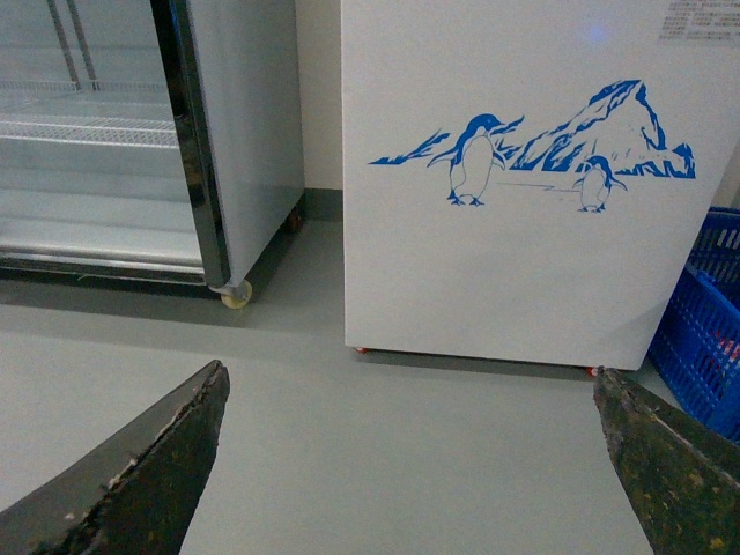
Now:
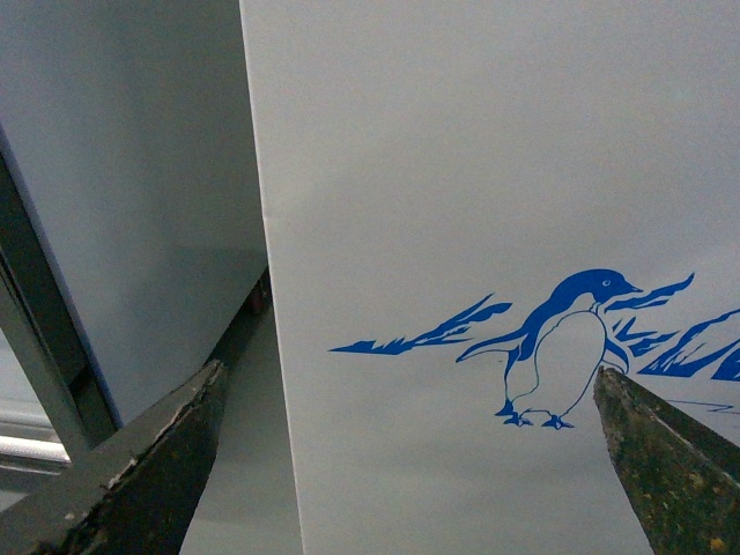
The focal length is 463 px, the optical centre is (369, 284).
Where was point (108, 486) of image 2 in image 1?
on the gripper
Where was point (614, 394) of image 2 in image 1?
on the gripper
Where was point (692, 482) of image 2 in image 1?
on the gripper
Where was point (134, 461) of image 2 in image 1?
on the gripper
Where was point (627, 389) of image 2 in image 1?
on the gripper
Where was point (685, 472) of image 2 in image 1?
on the gripper
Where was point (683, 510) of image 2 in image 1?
on the gripper
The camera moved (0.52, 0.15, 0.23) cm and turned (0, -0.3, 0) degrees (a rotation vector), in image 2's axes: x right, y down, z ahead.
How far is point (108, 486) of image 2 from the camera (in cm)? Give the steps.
In image 1: it moves with the camera, so can't triangulate
Depth by eye ≈ 6.3 cm
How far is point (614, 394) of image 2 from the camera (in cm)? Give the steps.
In image 1: it moves with the camera, so can't triangulate
Depth by eye ≈ 9.3 cm
